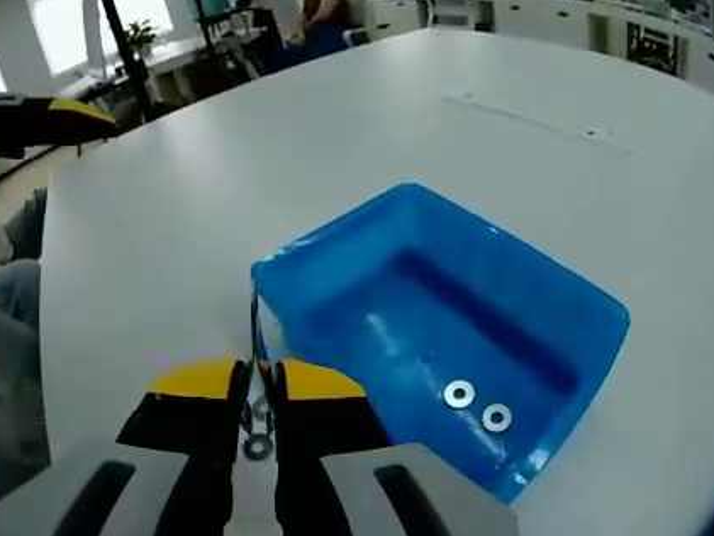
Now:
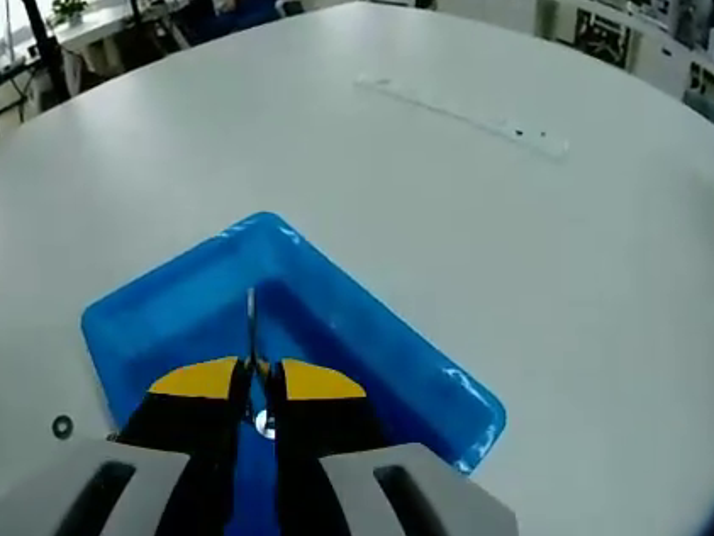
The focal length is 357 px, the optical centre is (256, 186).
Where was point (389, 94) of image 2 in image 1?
[474, 105]
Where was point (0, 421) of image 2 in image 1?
[119, 400]
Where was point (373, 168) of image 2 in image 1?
[474, 164]
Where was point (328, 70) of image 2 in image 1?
[415, 87]
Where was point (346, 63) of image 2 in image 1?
[430, 81]
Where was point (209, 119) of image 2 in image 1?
[314, 129]
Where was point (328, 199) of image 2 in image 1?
[440, 188]
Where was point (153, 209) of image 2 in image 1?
[278, 202]
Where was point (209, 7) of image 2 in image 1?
[277, 40]
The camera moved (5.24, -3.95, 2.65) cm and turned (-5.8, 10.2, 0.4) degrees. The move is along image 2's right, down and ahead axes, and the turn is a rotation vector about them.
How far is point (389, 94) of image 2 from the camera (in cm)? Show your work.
In image 1: (474, 105)
Lens distortion: too large to triangulate
Estimated depth ~ 42.1 cm
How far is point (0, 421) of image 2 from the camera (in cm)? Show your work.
In image 1: (119, 400)
Lens distortion: too large to triangulate
Estimated depth ~ 15.2 cm
